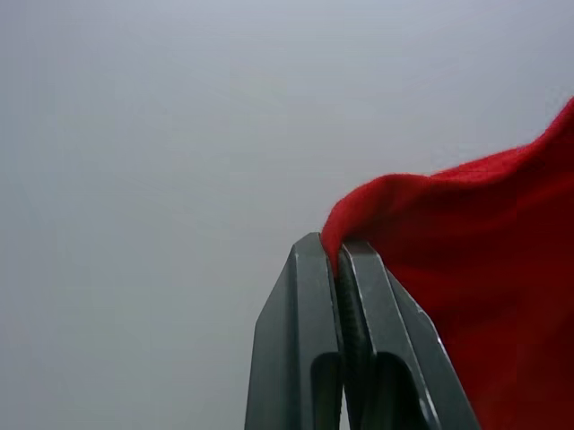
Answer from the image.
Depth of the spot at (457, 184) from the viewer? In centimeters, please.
9.2cm

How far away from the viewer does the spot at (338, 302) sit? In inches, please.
3.0in

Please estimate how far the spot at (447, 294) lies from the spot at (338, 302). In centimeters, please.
4.4cm

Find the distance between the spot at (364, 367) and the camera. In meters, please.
0.063m

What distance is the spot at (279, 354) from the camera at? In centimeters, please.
6.2cm

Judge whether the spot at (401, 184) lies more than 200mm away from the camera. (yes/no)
no

